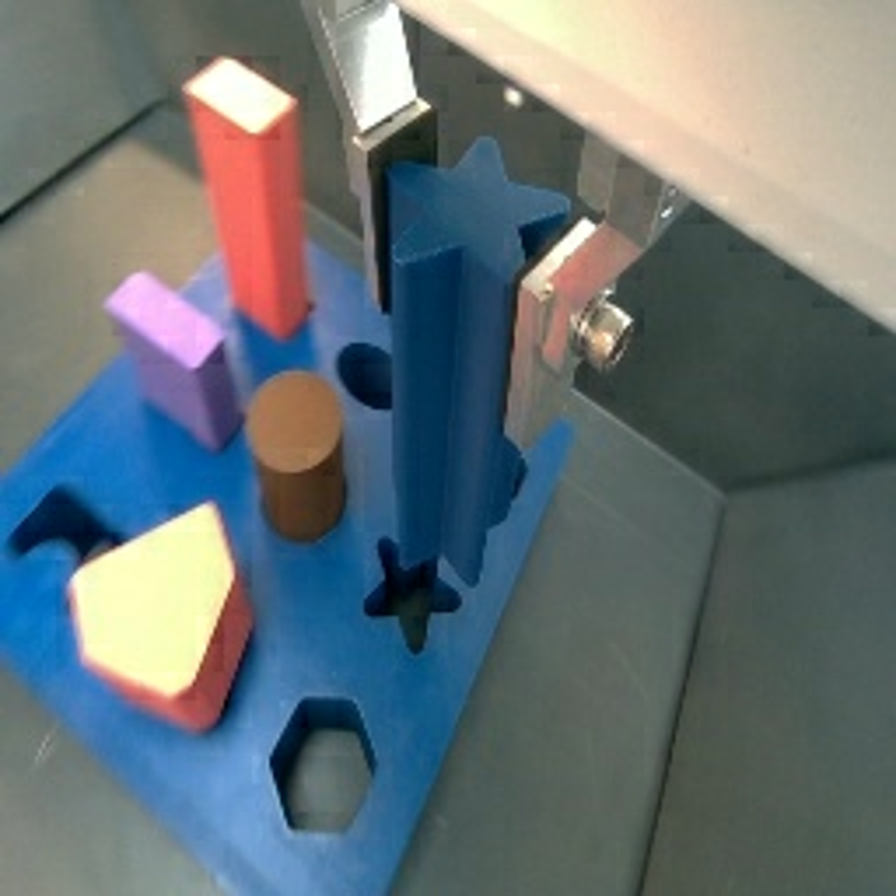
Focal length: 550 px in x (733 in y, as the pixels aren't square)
The real-world width of the brown cylinder is close to 3.5 centimeters.
The brown cylinder is at a depth of 23.2 centimeters.
